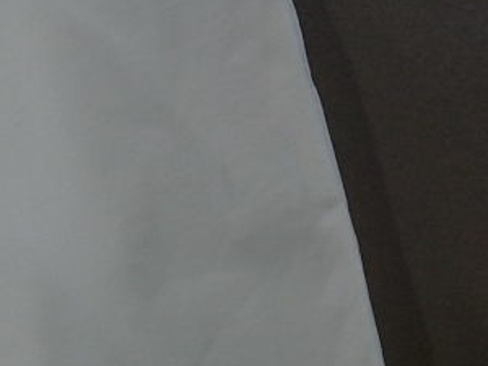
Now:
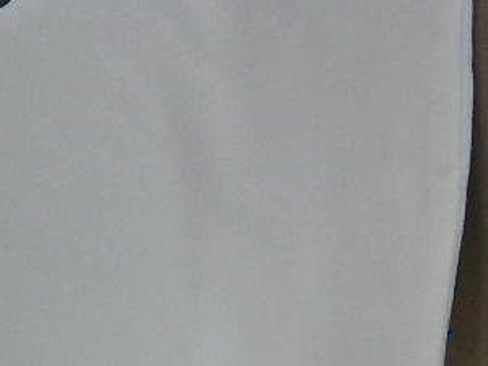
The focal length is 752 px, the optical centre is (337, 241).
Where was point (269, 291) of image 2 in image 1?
out of view
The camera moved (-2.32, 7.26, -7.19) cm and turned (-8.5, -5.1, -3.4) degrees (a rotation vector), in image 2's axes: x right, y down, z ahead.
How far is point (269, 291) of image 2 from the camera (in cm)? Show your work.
Same point in image 1: out of view, so can't triangulate
Depth ≈ 27.3 cm
